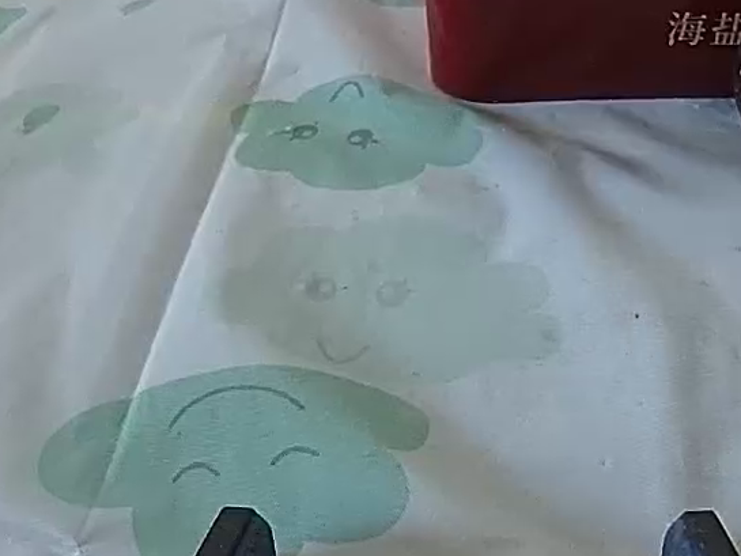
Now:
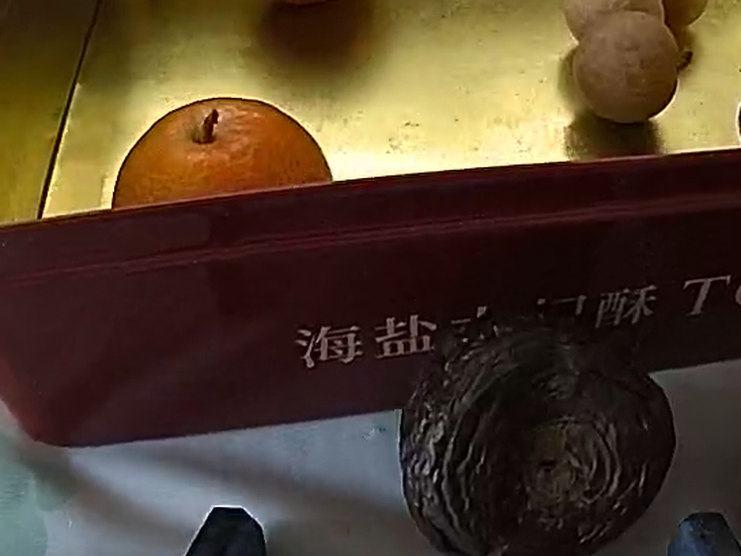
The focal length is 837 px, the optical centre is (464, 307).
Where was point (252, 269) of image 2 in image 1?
out of view
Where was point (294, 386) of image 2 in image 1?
[659, 65]
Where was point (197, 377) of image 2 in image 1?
[599, 44]
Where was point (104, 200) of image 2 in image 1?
out of view
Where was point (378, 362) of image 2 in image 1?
[711, 49]
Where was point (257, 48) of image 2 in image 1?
out of view
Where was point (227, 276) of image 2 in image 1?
out of view
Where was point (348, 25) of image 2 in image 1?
out of view
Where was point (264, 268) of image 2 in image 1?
out of view
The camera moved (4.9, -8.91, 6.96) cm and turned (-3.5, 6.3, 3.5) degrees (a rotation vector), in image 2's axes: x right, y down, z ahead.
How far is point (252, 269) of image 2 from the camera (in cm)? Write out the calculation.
Same point in image 1: out of view, so can't triangulate
Depth by eye ~ 11.0 cm
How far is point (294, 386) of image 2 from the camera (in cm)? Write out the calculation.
Same point in image 1: (659, 65)
Lens distortion: too large to triangulate
Depth by eye ~ 13.2 cm
